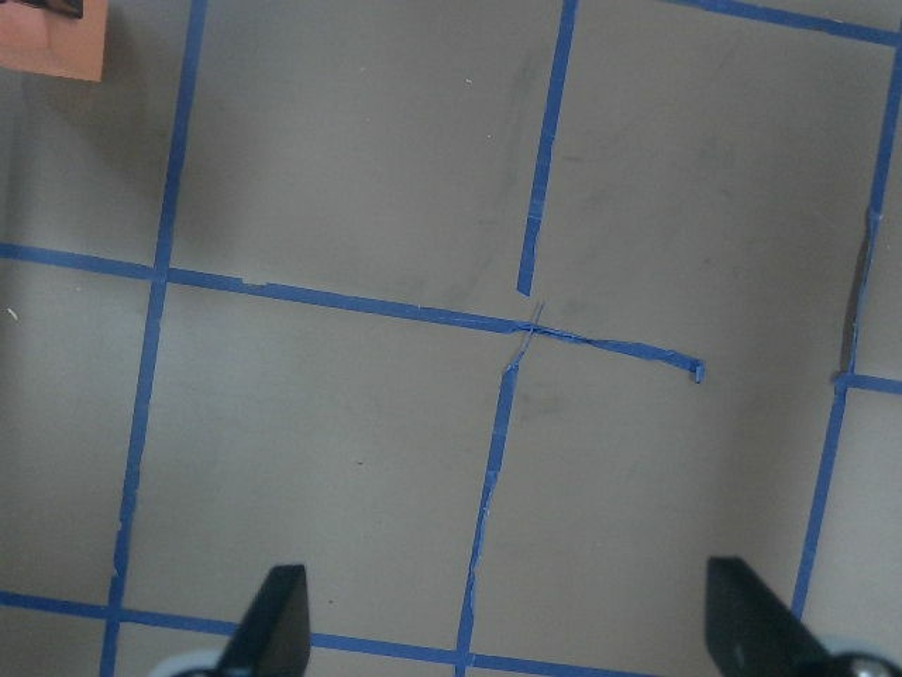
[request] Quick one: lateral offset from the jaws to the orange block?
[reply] Left: 24.4 cm.
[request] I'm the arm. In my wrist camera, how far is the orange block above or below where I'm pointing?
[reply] Up: 20.4 cm.
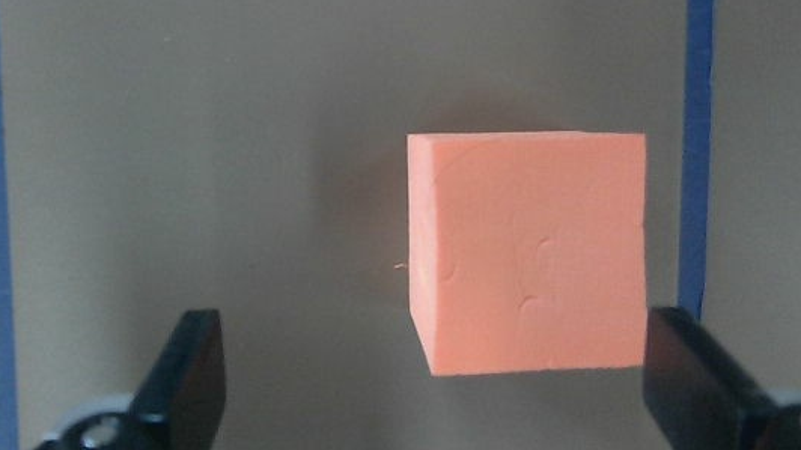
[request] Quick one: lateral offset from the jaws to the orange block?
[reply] Right: 2.6 cm.
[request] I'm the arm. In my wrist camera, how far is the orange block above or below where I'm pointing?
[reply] Up: 0.3 cm.
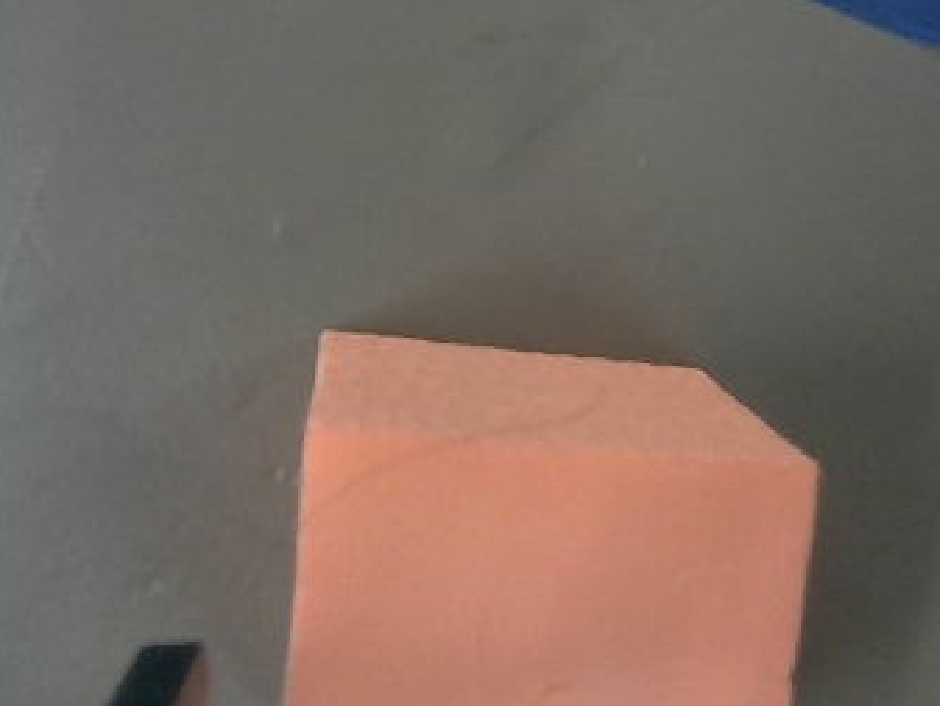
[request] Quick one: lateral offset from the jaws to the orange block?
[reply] Left: 0.6 cm.
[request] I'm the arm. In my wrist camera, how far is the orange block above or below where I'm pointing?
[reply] Up: 2.1 cm.
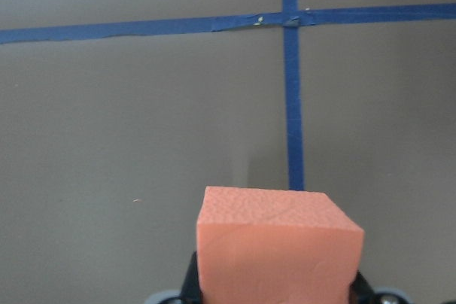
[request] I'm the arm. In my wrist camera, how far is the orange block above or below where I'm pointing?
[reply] Up: 2.4 cm.
